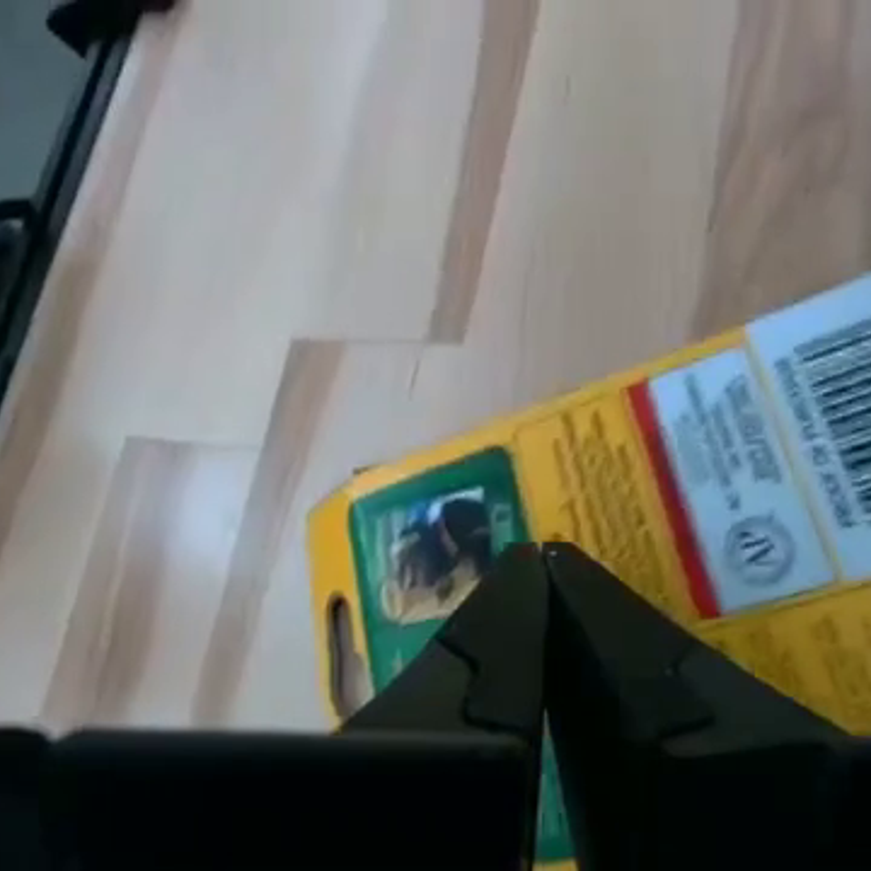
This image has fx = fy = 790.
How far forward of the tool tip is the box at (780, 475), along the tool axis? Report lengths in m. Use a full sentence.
To be level with the box at (780, 475), the gripper must still advance 0.005 meters.
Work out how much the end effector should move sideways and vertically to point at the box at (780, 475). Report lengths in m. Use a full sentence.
The planar move that aligns the end effector with the box at (780, 475) is 0.033 meters to the right and 0.013 meters up.
